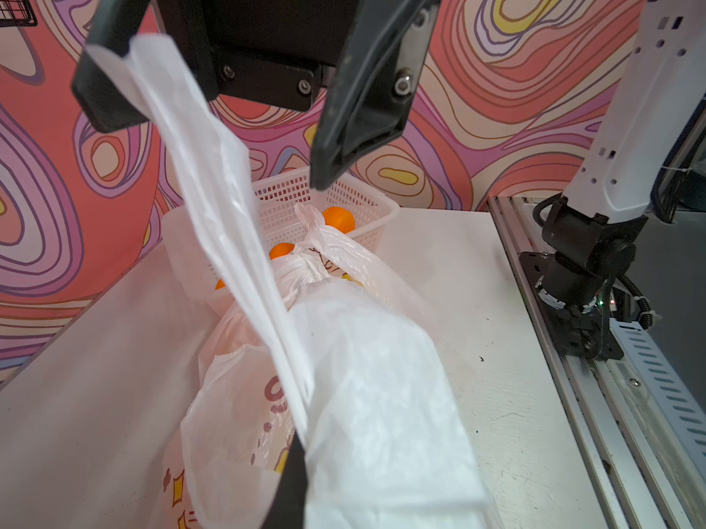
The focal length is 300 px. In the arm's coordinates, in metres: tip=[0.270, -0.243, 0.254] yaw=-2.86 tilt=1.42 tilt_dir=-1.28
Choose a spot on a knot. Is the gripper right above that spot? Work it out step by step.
Knot: pixel (305, 265)
Going straight down, the gripper lands at: (313, 427)
Error right in the picture ≈ -0.014 m
Error up in the picture ≈ 0.199 m
Picture right, in the arm's axes = (cos(yaw), sin(yaw)) = (cos(-2.86), sin(-2.86)) = (-0.961, -0.278)
Picture up, in the arm's axes = (-sin(yaw), cos(yaw)) = (0.278, -0.961)
Move = error right × picture right + error up × picture up = -0.014 × (-0.961, -0.278) + 0.199 × (0.278, -0.961) = (0.069, -0.187) m
Target = tip + move = (0.270, -0.243) + (0.069, -0.187) = (0.339, -0.430) m
Distance to move = √(0.069² + (-0.187)²) = 0.199 m
Lined up (within 0.02 m)? 0.199 ≥ 0.02, so no
